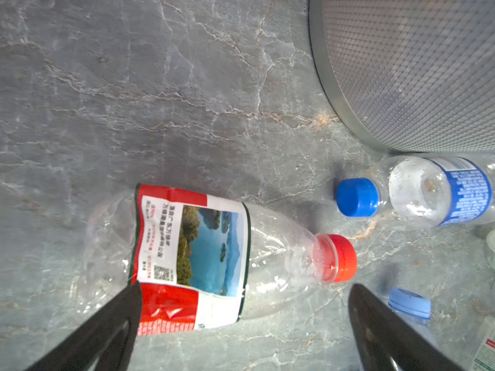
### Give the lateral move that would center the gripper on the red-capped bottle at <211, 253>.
Left 0.5 inches.

